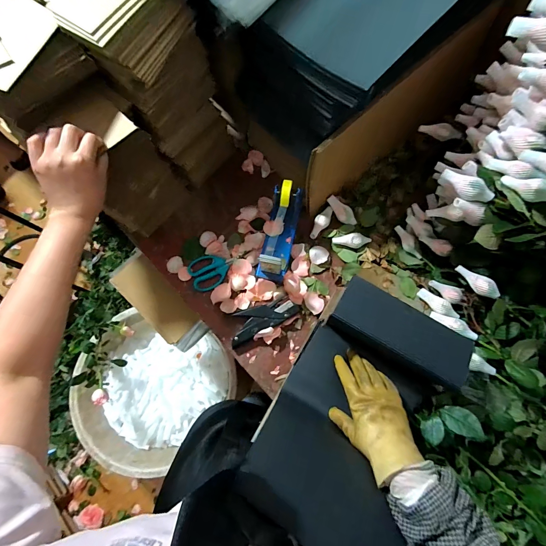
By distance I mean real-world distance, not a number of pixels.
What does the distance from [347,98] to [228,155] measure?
1.302ft

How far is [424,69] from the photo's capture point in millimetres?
668

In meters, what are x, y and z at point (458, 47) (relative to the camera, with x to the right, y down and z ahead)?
(0.388, -0.472, 0.645)

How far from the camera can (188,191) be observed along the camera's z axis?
70.8 centimetres

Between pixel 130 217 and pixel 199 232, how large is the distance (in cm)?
15.3

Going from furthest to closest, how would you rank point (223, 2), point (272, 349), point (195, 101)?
point (272, 349), point (195, 101), point (223, 2)

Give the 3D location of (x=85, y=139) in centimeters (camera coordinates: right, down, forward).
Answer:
(-26.1, -18.6, 42.9)

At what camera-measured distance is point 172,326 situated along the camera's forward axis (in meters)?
0.76

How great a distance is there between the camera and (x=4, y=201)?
173.8cm

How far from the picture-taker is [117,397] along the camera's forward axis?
1.20m

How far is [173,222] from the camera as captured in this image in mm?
717

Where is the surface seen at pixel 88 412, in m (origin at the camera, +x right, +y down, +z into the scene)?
(-0.655, 0.494, 1.094)

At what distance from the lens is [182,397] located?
1179 mm

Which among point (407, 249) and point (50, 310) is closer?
point (50, 310)

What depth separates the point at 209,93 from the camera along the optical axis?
0.58 m

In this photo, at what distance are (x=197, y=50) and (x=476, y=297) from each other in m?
0.67

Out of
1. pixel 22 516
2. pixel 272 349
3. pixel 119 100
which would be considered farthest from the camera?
pixel 272 349

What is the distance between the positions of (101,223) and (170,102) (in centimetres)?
123.5

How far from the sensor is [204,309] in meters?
0.65

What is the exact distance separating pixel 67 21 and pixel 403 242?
678mm

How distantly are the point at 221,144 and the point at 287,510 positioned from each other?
68.2cm

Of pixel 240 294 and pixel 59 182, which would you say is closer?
pixel 59 182

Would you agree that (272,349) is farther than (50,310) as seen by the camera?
Yes
